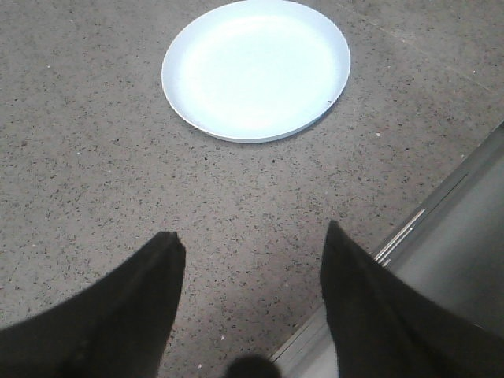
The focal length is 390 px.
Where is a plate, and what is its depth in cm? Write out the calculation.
Location: (256, 70)
Opposite edges: (161, 72), (350, 72)
Apparent size = 350 - 161 = 189 px
Physical size ≈ 18.2 cm
Depth = focal length * physical size / apparent size = 390 * 18.2 / 189 = 37.6 cm
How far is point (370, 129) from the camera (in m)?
0.344
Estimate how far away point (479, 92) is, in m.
0.352
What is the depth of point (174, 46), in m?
0.399
